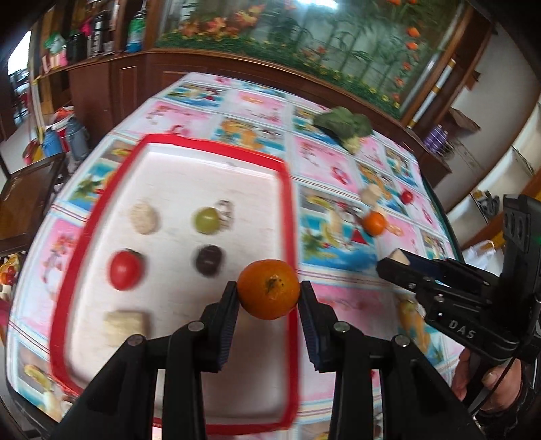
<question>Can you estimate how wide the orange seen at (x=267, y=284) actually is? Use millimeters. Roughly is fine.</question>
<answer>Roughly 32 millimeters.</answer>
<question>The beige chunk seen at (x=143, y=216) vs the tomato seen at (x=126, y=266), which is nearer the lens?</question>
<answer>The tomato, by the look of it.</answer>
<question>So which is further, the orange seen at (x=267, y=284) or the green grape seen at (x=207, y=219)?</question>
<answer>The green grape, by depth.</answer>
